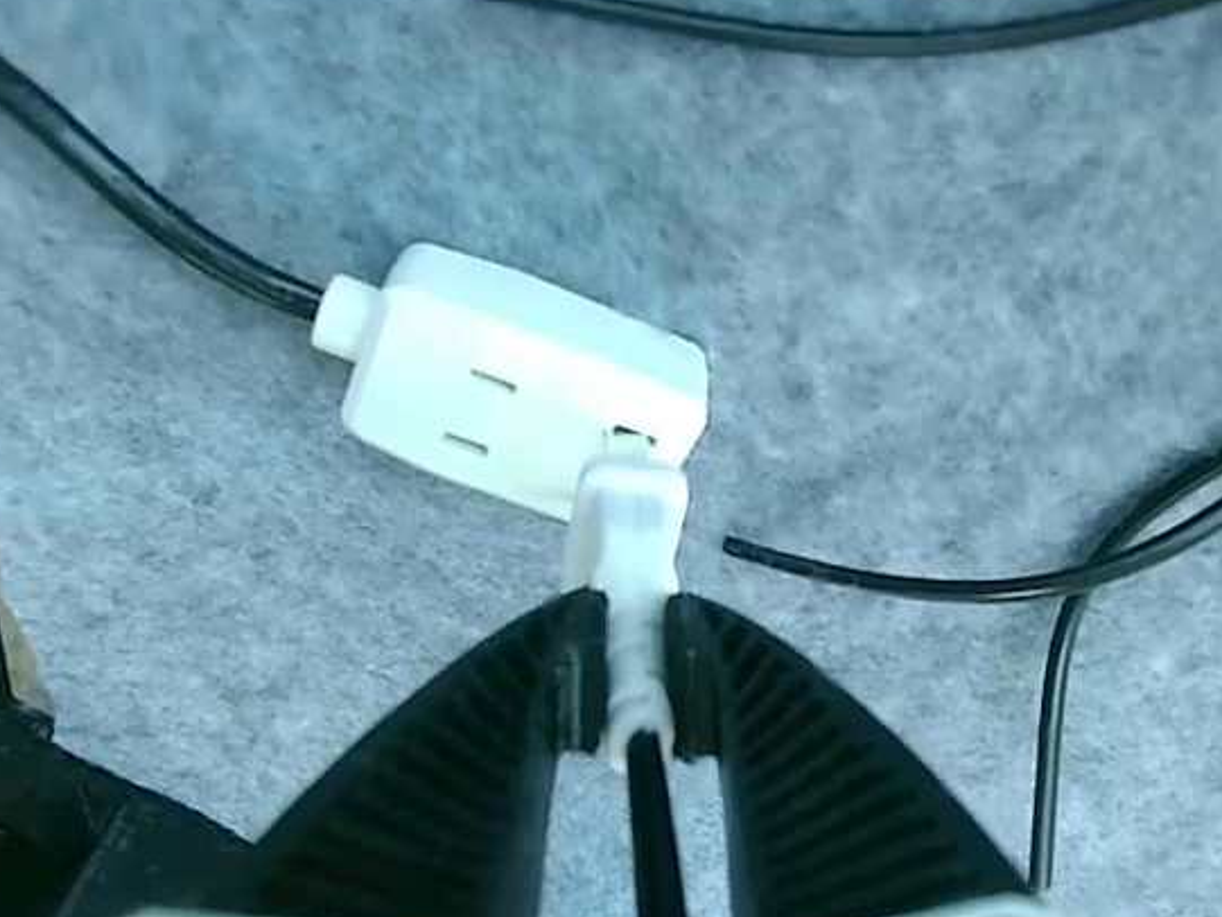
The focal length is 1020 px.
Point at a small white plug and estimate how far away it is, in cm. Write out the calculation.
Position in the image: (493, 378)
Opposite edges: (318, 309), (685, 456)
Size in the image = sqrt((685 - 318)^2 + (456 - 309)^2) = 395 px
Actual size: about 5.5 cm
Distance = focal length * actual size / size in the image = 1020 * 5.5 / 395 = 14.2 cm
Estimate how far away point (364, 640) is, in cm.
19.9
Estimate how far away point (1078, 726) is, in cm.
20.4
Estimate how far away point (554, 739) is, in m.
0.10
